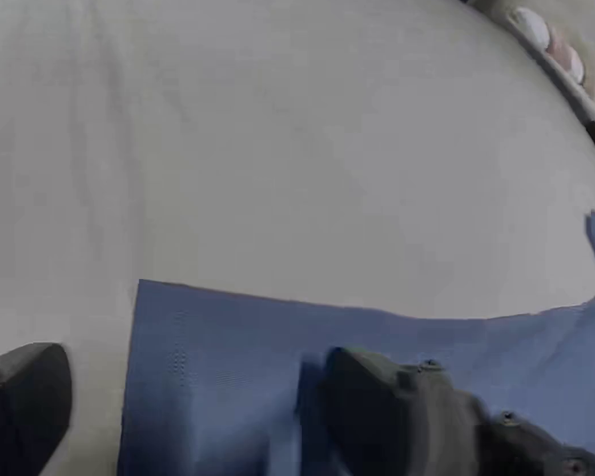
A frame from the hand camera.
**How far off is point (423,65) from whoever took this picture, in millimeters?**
327mm

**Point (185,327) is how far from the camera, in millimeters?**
111mm

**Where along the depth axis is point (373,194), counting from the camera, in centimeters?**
19cm

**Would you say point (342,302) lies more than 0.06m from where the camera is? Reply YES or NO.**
YES

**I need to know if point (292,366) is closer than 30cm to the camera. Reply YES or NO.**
YES

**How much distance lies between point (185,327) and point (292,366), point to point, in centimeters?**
4cm

